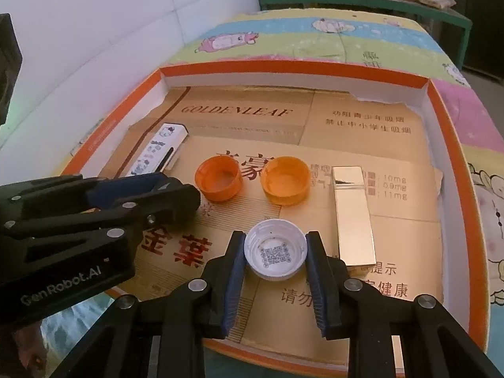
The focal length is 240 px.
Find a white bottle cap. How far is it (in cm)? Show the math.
Pixel: (275, 254)
Edges: (275, 218), (275, 281)
Apparent size = 281 - 218 = 63 px
True size: about 3.1 cm
Distance = focal length * true size / apparent size = 240 * 3.1 / 63 = 11.8 cm
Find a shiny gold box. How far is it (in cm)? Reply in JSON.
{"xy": [352, 217], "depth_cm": 11.9}
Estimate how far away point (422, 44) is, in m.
0.337
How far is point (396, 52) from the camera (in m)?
0.304
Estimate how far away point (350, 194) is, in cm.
12.8
